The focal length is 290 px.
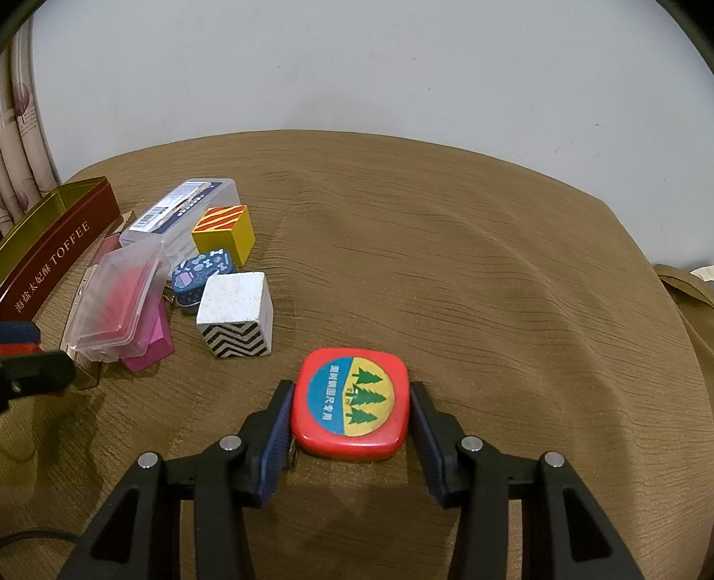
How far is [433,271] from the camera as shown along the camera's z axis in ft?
0.60

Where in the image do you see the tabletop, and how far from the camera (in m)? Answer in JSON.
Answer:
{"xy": [496, 269], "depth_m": 0.188}

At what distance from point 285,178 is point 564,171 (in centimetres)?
43.9

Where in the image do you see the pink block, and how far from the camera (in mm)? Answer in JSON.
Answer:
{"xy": [151, 344], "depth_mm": 122}

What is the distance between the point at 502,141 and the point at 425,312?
1.221ft

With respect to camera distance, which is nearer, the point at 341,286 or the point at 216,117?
the point at 341,286

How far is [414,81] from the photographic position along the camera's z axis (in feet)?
1.10

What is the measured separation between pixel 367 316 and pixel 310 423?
76 mm

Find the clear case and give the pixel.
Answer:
(116,301)

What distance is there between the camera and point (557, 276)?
188 mm

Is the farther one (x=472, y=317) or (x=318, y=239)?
(x=318, y=239)

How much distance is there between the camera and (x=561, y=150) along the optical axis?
337 millimetres

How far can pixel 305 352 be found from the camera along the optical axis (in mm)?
139

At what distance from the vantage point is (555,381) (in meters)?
0.13

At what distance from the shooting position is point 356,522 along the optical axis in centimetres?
8.4

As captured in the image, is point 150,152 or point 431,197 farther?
point 150,152

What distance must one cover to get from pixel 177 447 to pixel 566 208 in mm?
430

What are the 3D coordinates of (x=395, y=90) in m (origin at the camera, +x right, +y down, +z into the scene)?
(0.059, -0.298, 0.351)

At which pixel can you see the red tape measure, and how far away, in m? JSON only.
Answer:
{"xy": [353, 405], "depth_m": 0.095}

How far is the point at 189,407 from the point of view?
114 mm

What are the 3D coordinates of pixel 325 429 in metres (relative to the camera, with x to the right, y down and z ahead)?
(-0.011, 0.047, 0.090)
